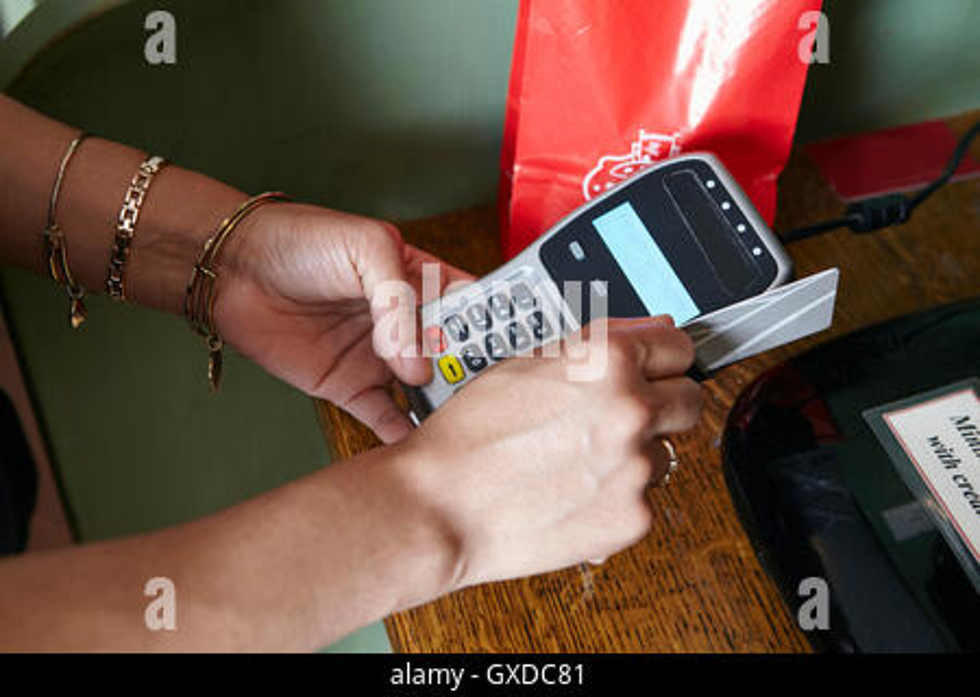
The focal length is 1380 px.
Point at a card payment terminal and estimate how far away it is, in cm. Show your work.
Position in the image: (610, 271)
Opposite edges: (410, 388), (754, 210)
Span in the image = sqrt((754 - 410)^2 + (388 - 210)^2) = 387 px
Physical span ≈ 15.0 cm
Distance from the camera = focal length * physical span / span in the image = 1380 * 15.0 / 387 = 53.5 cm
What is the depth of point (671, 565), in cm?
50.8
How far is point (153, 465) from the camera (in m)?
0.677
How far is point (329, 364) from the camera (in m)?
0.560
